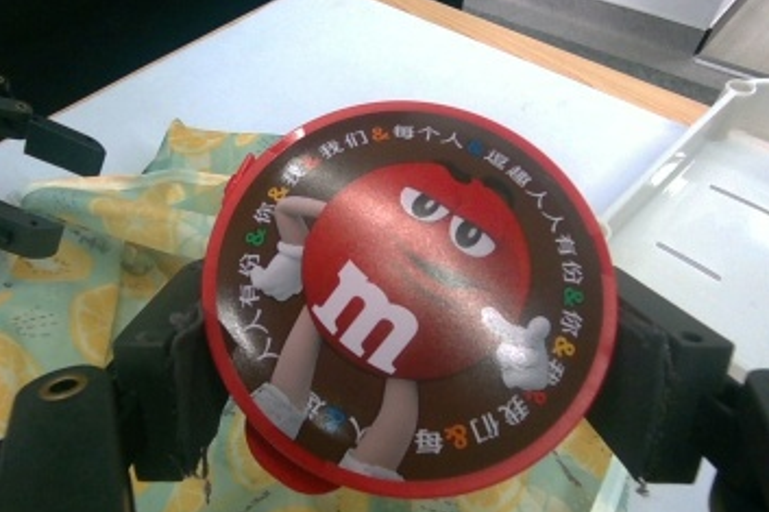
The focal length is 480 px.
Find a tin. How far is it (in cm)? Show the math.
Pixel: (408, 295)
Edges: (203, 300), (615, 300)
Size in pixels = 615 - 203 = 412 px
True size ≈ 6.4 cm
Depth = focal length * true size / size in pixels = 480 * 6.4 / 412 = 7.5 cm
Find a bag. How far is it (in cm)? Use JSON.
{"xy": [33, 312], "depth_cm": 21.4}
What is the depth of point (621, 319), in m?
0.07
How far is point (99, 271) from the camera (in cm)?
26.0
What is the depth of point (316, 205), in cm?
7.9
